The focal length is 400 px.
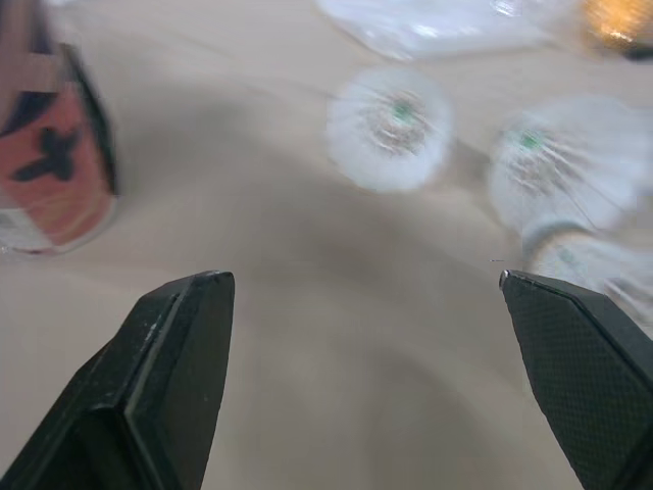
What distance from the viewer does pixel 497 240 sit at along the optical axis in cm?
19.4

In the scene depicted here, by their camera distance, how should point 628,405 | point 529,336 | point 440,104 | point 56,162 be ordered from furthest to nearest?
1. point 440,104
2. point 56,162
3. point 529,336
4. point 628,405

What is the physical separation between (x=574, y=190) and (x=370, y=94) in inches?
4.39

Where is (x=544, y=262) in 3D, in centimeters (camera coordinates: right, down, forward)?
(9.3, 0.7, 17.0)

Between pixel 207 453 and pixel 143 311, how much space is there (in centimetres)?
2.9

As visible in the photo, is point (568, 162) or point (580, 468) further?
point (568, 162)

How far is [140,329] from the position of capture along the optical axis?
6.5cm

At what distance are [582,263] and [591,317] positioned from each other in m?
0.107

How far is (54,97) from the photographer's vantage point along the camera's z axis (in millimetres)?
144

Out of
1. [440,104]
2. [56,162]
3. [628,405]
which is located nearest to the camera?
[628,405]

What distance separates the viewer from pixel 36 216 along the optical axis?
162mm

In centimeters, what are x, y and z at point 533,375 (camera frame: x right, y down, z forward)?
(4.6, 2.9, 8.8)

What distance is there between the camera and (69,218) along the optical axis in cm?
17.1

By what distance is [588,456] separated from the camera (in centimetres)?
6.8

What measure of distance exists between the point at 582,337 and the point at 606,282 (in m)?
0.104

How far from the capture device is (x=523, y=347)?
94 mm

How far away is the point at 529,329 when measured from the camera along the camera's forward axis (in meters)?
0.090

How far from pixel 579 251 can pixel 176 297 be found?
0.526ft

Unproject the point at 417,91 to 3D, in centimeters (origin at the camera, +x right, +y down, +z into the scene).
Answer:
(4.8, -8.3, 21.2)

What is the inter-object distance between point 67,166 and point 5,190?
0.073 ft

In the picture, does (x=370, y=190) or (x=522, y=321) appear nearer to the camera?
(x=522, y=321)

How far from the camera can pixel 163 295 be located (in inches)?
2.94

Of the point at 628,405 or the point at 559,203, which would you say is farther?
the point at 559,203
